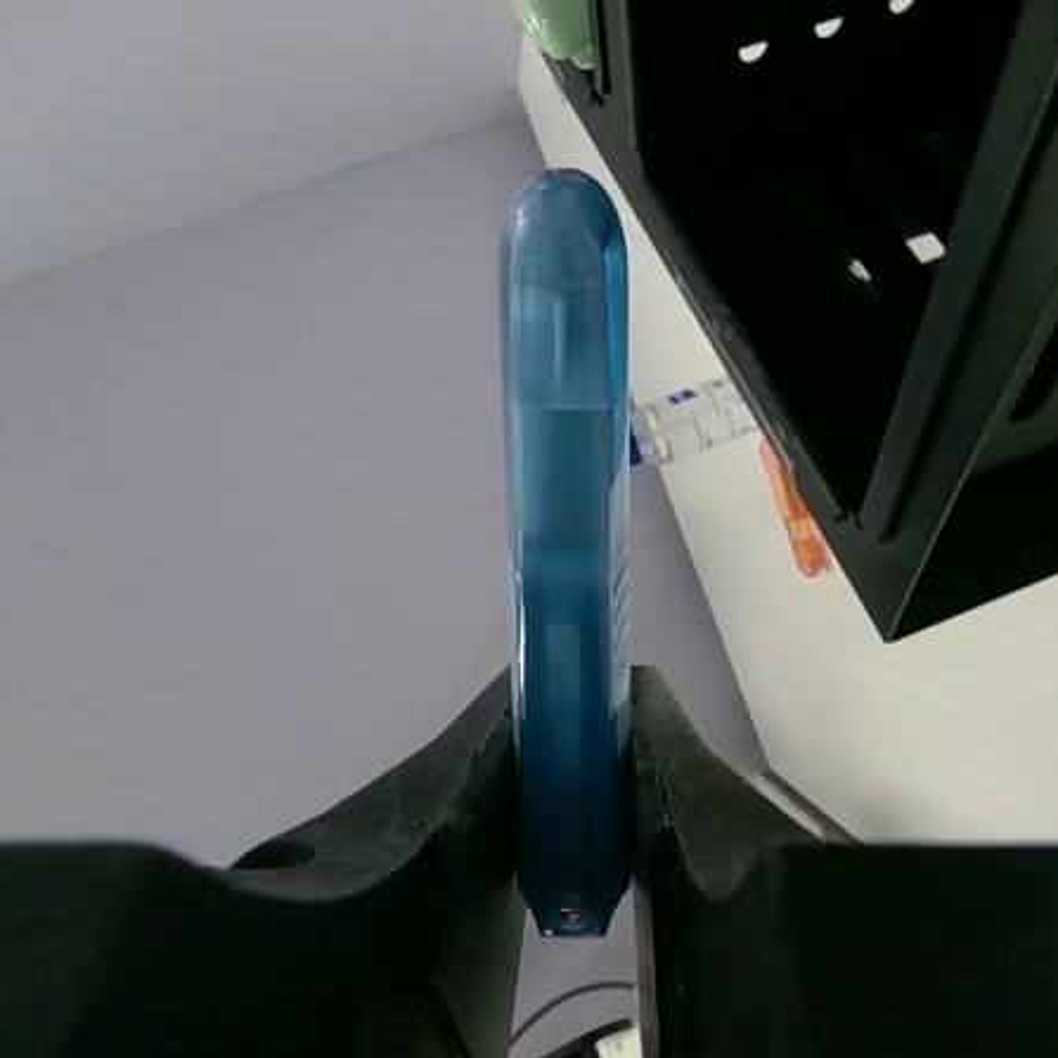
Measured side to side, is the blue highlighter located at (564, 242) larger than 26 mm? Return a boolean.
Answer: False
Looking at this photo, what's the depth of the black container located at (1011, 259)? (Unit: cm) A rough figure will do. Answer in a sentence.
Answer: From where the picture was taken, the black container located at (1011, 259) is about 7 cm away.
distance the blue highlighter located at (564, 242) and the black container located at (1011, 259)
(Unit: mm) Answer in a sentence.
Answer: The black container located at (1011, 259) lies at a distance from the blue highlighter located at (564, 242) of about 42 mm.
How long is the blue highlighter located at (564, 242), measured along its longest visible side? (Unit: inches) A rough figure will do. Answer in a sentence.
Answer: Taking its longest dimension, the blue highlighter located at (564, 242) measures about 3 in.
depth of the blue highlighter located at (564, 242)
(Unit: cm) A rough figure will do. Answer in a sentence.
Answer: Along the camera's viewing axis, the blue highlighter located at (564, 242) is 9 cm out.
